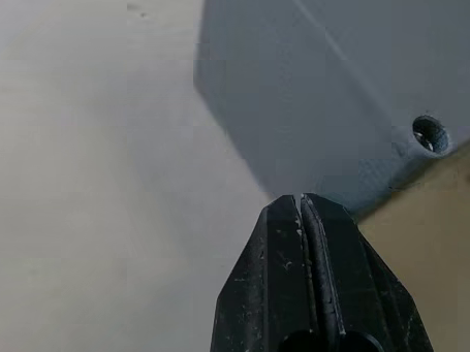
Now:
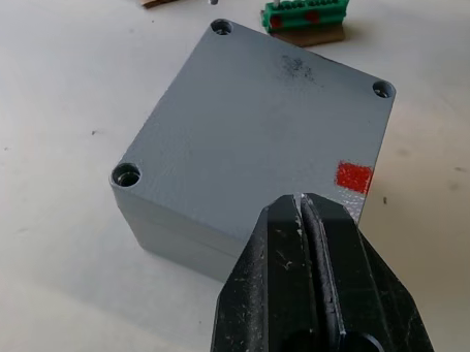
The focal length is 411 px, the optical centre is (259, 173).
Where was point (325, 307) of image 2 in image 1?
on the gripper
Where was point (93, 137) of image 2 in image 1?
[136, 16]
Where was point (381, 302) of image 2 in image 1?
on the gripper
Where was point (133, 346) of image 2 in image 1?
[135, 277]
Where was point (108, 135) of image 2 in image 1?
[156, 19]
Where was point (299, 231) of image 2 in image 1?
on the gripper
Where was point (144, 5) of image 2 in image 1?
out of view
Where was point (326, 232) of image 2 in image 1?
on the gripper
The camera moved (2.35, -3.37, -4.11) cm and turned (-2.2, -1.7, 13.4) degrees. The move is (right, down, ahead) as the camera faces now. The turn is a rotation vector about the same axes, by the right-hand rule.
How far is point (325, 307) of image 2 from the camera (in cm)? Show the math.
Match in image 1: it moves with the camera, so can't triangulate
Depth by eye ~ 6.2 cm
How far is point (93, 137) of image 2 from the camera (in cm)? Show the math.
Match in image 1: (136, 16)
Lens distortion: small
With the camera's turn undone = (136, 16) rotated by (2.2, 1.7, -13.4) degrees = (113, 31)
Shift in y = 31 - 137 = -106 px
Pixels from centre = 31 - 173 = -142 px
Depth = (focal length * move down - pixels from centre * move ahead) / shift = (411 * (-3.37) - (-142) * (-4.11)) / (-106) = (-1385.07 - 583.62) / (-106) = -1968.69 / (-106) = 18.6 cm
